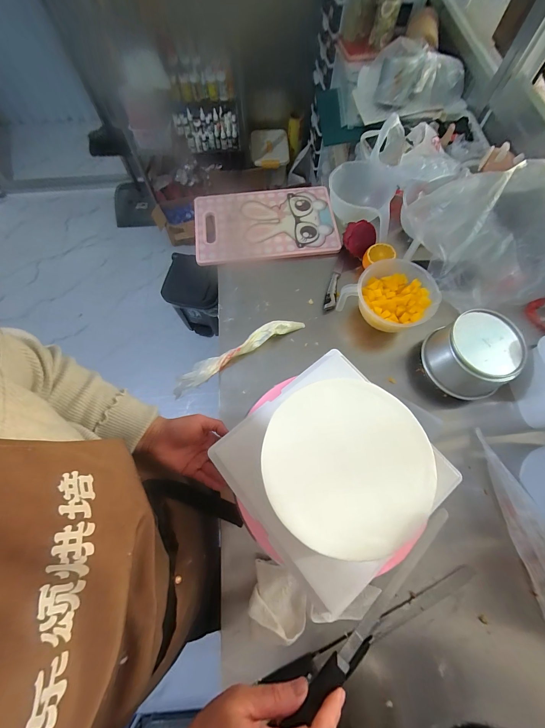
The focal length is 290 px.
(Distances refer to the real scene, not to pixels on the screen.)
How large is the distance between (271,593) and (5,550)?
0.392 meters

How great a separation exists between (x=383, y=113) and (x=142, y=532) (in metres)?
1.314

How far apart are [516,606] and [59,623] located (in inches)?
32.54

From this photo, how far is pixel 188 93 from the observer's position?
139.4cm

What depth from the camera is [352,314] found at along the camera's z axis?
2.195 feet

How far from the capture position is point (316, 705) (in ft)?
0.832

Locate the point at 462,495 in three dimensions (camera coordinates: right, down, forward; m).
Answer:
(0.490, 0.338, 0.746)

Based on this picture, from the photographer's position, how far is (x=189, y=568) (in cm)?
39.5

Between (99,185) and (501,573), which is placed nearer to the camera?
(501,573)

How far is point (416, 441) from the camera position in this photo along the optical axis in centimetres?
34.8

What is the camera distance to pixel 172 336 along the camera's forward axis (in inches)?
59.63

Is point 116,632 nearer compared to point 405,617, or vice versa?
point 116,632

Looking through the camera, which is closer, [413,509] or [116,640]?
[116,640]

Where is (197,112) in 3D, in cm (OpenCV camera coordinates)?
(-32.9, -110.6, 127.2)

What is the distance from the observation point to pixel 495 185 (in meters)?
0.527

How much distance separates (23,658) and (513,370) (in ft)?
2.271

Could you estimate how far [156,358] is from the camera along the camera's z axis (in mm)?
1531

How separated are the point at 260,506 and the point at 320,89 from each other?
1617 mm

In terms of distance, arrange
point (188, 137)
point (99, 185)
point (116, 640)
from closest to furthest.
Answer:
point (116, 640), point (188, 137), point (99, 185)

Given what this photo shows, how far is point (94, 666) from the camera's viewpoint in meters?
0.219

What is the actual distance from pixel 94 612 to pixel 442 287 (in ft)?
2.528

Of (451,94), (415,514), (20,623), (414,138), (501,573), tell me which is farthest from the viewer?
(451,94)

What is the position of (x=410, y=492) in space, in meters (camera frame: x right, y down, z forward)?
(0.156, 0.145, 0.328)
